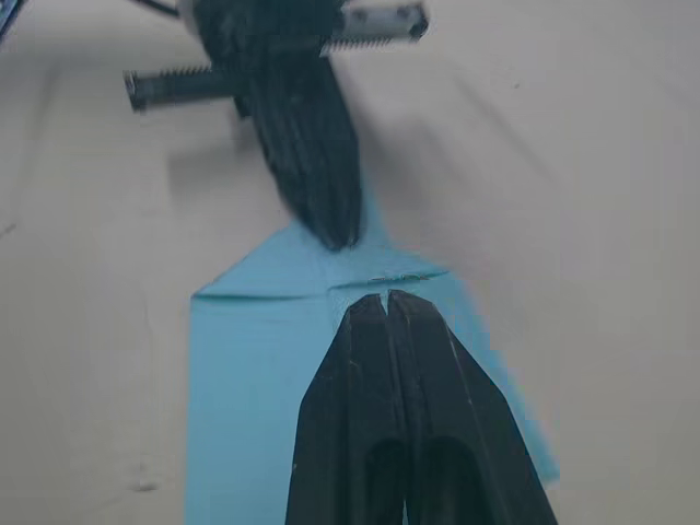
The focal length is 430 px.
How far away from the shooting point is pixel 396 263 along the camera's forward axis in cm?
15.7

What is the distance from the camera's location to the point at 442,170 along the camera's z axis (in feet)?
0.65

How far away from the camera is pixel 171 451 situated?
0.12 meters

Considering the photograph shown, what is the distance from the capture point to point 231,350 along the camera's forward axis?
139 millimetres

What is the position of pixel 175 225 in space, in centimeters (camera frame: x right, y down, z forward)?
(-6.9, -1.3, 16.8)

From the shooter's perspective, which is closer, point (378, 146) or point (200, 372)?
point (200, 372)

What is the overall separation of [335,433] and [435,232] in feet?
0.41

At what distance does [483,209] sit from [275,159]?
0.298ft

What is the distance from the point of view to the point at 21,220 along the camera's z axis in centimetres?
16.7

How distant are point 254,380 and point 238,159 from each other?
0.10 m

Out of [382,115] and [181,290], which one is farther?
[382,115]

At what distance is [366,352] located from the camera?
70 mm

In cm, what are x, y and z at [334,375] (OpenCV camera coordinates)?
(-0.3, 1.8, 6.8)

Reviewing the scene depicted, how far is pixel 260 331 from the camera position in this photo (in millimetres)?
142

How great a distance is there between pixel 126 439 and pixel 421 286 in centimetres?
10.5

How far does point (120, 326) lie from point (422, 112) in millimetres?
169

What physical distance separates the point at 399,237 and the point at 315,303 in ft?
0.15

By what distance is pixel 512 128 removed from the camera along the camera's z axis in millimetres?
218

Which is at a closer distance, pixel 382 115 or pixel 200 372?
pixel 200 372

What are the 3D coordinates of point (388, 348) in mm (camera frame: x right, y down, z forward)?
(6, 15, 71)

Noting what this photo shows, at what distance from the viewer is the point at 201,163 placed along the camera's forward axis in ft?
0.60
